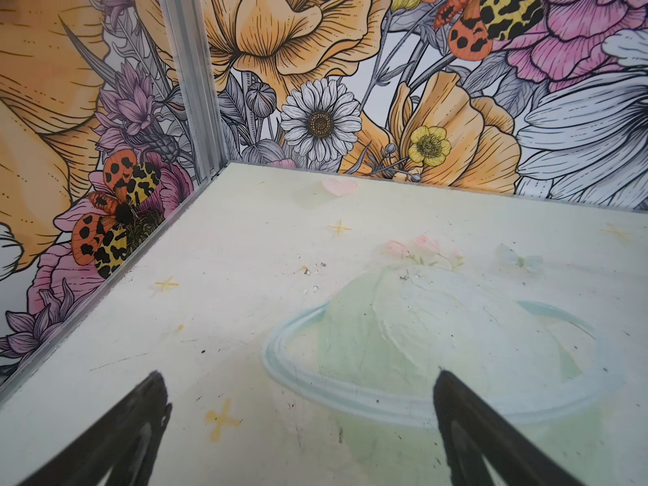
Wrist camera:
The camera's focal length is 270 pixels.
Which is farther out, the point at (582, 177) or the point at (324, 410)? the point at (582, 177)
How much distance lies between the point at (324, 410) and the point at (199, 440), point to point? roughly 85 mm
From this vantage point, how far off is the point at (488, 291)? roughly 285 mm
